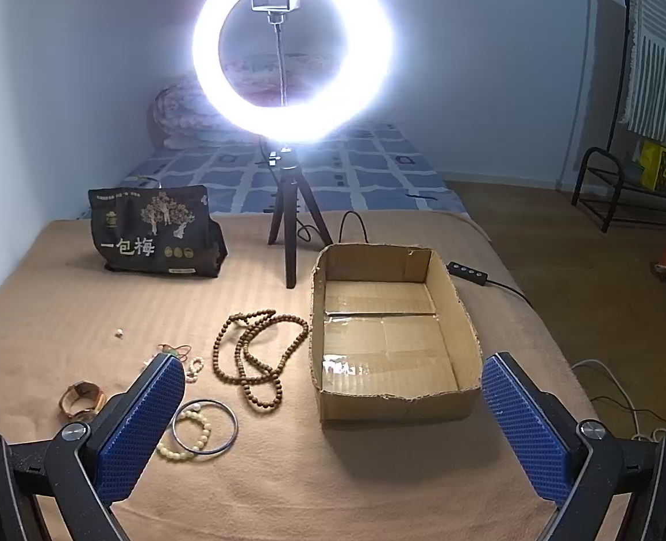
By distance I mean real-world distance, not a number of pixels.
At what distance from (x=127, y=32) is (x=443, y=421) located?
1339 mm

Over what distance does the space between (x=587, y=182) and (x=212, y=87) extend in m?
2.278

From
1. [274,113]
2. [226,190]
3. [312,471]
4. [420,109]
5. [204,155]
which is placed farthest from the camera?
[420,109]

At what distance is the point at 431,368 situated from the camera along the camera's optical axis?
0.393m

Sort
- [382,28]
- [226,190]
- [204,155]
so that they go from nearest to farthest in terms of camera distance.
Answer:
1. [382,28]
2. [226,190]
3. [204,155]

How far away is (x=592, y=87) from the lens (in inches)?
57.65

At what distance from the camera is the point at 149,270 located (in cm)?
53.5

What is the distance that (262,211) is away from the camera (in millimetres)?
769

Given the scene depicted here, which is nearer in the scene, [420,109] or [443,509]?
[443,509]

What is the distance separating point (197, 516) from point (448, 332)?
354 millimetres

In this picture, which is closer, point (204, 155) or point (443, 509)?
point (443, 509)

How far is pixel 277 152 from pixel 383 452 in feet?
1.377

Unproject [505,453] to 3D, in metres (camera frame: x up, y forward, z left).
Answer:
(-0.195, 0.303, -0.179)

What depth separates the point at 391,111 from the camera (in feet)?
5.337

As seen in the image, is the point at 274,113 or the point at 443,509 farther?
the point at 274,113

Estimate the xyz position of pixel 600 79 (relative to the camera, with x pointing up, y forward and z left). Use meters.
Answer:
(1.116, 1.425, -1.610)

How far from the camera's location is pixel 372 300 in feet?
1.635

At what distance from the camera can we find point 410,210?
76.0cm

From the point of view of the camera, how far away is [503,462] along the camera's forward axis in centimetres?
29.5

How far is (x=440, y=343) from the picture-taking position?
0.430 m

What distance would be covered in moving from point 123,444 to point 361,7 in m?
0.463

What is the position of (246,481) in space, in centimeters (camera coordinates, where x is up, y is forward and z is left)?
(-20.0, 28.4, 8.0)

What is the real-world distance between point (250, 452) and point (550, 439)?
31.0 centimetres
